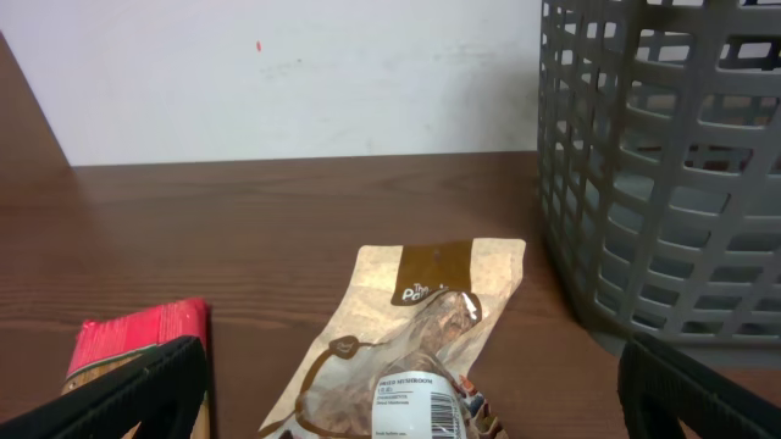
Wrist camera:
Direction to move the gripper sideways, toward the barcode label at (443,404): right.
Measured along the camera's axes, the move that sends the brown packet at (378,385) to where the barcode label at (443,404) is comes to 3cm right, 0cm down and 2cm back.
